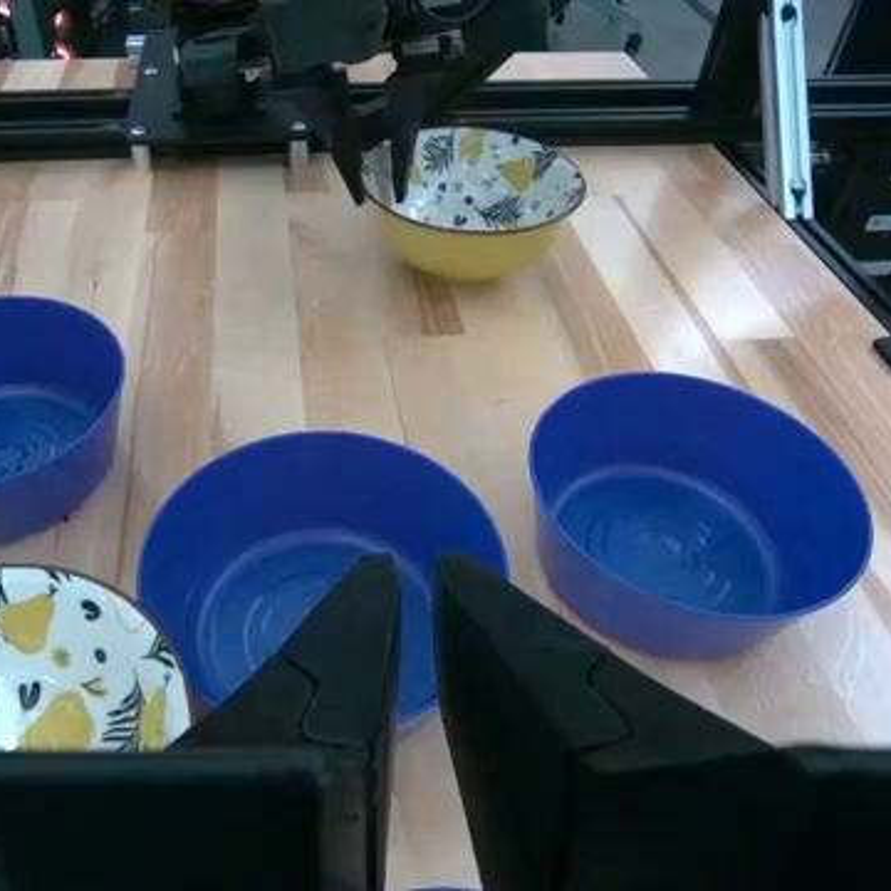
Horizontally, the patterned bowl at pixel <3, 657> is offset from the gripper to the left.
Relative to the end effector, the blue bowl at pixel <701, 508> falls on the right.
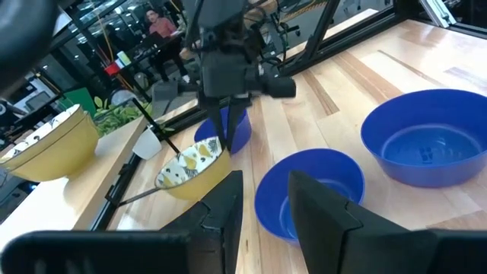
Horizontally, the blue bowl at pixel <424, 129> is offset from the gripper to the right.
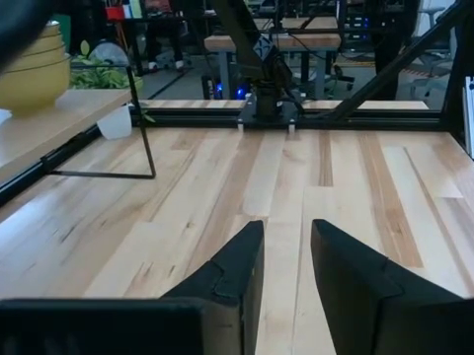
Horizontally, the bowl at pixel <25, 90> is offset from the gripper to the left.
